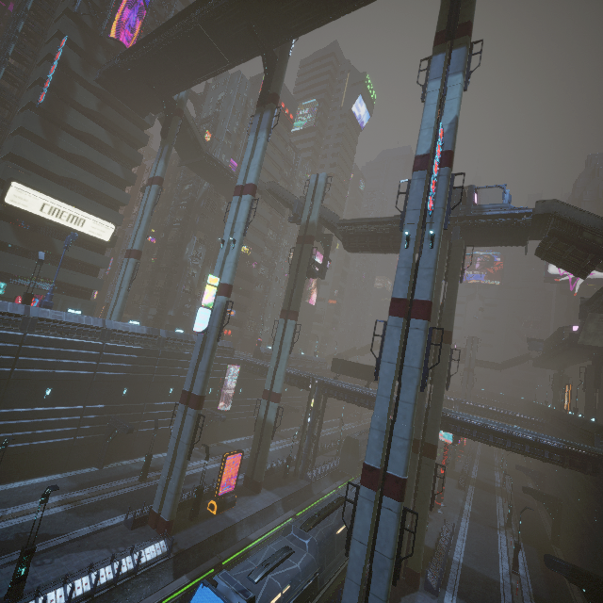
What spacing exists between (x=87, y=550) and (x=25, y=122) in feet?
130

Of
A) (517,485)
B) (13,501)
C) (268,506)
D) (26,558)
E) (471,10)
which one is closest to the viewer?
(26,558)

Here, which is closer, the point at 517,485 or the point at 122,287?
the point at 122,287

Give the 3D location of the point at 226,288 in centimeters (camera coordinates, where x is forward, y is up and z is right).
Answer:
(2456, 104, -610)

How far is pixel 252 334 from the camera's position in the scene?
214 ft

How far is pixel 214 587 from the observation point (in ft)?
42.7

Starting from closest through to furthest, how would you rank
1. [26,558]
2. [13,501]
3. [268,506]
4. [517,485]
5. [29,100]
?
1. [26,558]
2. [13,501]
3. [268,506]
4. [29,100]
5. [517,485]

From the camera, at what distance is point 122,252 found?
198 feet

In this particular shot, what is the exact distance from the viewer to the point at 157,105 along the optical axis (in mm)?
38062

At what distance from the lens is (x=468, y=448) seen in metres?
74.2

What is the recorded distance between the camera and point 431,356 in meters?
25.0

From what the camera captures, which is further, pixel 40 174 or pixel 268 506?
pixel 40 174

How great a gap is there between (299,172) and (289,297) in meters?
50.4

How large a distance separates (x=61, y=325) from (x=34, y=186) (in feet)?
57.8

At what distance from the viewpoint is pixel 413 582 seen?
2206 cm

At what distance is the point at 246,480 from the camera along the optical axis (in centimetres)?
3158

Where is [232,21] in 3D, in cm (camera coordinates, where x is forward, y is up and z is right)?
(2581, 2400, -593)

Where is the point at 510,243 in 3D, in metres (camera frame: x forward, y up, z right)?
(28.98, 5.57, 20.06)

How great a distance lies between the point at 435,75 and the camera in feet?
62.7

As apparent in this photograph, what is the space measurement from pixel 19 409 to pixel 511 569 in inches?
1746

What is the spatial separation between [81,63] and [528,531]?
75.5 meters

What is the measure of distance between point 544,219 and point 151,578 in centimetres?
3908

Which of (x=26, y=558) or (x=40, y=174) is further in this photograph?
(x=40, y=174)
